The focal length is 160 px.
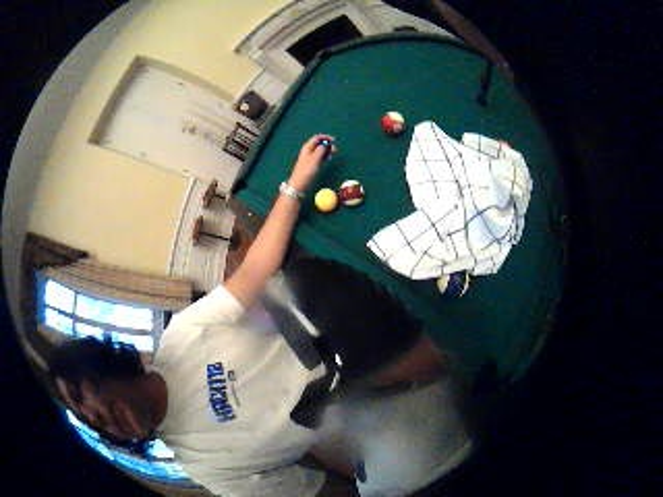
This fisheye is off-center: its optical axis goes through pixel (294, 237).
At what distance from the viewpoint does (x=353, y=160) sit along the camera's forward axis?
37.8 centimetres

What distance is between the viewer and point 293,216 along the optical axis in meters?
0.383

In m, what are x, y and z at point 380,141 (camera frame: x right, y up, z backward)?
(0.215, 0.240, -0.332)

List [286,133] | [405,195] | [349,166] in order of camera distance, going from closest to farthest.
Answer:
[405,195] < [349,166] < [286,133]

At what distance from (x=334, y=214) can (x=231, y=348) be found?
0.405 metres

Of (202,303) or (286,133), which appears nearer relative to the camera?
(202,303)

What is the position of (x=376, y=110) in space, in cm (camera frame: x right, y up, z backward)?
(23.5, 36.5, -34.8)

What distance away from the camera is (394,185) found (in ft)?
0.976

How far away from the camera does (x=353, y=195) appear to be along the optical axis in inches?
12.73

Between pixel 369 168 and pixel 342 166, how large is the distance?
0.078 m

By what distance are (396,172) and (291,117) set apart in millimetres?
584

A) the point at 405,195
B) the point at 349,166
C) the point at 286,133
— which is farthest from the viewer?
the point at 286,133

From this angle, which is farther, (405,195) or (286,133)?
(286,133)

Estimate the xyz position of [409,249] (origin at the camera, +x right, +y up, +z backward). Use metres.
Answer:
(0.199, -0.021, -0.239)

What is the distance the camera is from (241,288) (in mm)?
408

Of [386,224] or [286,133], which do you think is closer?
[386,224]

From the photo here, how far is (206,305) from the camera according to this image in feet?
1.227

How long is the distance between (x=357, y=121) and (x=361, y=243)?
0.365 m

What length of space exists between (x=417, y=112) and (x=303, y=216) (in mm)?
423

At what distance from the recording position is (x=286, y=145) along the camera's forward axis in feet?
1.953

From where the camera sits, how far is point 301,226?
43.1 centimetres

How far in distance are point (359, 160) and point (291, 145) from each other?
1.052 feet

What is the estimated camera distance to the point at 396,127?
277 millimetres
